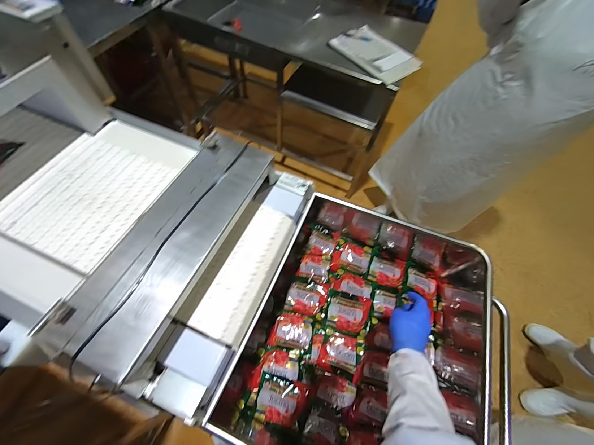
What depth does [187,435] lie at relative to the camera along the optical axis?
1.015 meters

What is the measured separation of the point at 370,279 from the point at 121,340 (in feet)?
2.409

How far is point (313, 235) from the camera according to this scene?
3.123ft

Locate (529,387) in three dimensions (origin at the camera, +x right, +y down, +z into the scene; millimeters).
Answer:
(1107, 787, 1190)

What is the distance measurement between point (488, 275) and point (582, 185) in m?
1.411

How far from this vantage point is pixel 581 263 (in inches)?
54.61

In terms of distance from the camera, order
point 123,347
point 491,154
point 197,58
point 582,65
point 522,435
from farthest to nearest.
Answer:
point 197,58 → point 522,435 → point 491,154 → point 582,65 → point 123,347

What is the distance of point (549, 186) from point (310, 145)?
1494 mm

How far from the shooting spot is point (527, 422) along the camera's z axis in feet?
2.827

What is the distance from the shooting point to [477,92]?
0.718m

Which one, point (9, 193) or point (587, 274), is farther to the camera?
point (587, 274)

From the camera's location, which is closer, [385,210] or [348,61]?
[348,61]

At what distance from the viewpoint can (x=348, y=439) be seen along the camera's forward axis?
2.217 ft

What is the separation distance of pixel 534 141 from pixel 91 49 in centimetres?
151.6

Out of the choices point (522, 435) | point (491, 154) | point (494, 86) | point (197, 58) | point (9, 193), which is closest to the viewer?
point (9, 193)

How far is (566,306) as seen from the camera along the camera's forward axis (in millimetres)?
1321

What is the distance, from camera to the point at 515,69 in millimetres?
601

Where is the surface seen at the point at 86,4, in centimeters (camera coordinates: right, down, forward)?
(-103.2, -106.9, 122.6)

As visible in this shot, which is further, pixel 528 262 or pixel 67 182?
pixel 528 262

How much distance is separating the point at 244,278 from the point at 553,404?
1.587 m

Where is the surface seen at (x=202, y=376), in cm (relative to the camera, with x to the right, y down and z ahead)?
(-17.0, 27.8, 44.9)

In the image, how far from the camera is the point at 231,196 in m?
0.509

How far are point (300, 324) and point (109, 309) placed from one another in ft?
1.846
